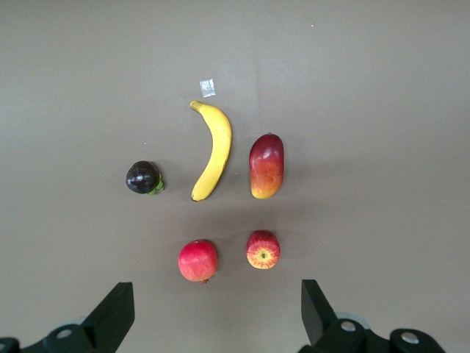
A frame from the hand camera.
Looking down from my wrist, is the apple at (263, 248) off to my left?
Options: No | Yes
No
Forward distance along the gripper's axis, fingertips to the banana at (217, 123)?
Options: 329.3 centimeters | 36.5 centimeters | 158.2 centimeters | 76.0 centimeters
36.5 centimeters
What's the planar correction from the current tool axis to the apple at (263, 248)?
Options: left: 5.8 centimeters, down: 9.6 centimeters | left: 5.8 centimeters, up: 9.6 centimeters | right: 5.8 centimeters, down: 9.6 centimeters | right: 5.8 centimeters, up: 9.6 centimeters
right: 5.8 centimeters, down: 9.6 centimeters
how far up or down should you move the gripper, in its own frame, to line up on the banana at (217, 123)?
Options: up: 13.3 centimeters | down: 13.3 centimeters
up: 13.3 centimeters
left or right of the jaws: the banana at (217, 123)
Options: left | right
left
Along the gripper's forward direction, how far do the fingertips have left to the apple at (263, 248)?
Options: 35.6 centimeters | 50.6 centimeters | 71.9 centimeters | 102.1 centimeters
35.6 centimeters
